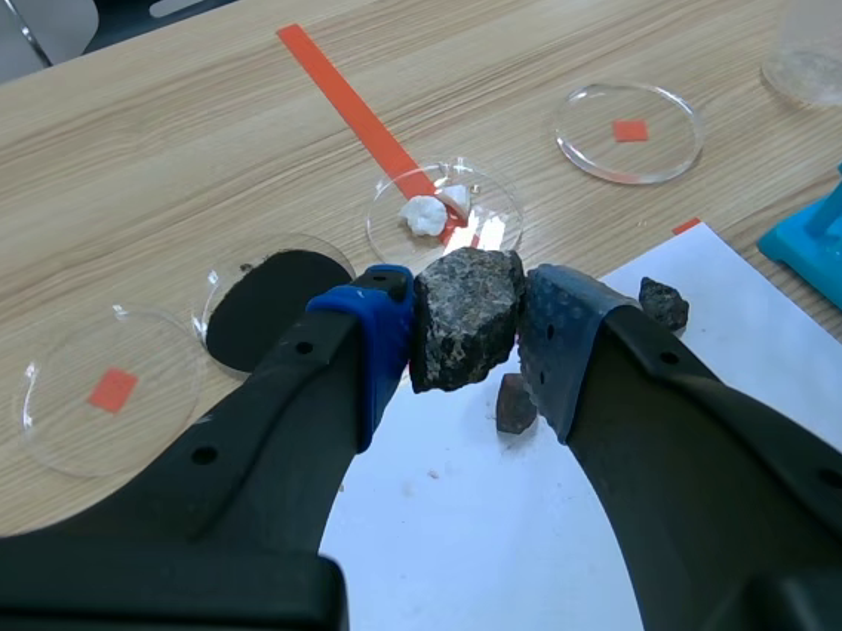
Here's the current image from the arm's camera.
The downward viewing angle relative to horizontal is 59 degrees.
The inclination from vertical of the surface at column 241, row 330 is 87 degrees.
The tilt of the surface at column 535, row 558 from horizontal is 0 degrees.
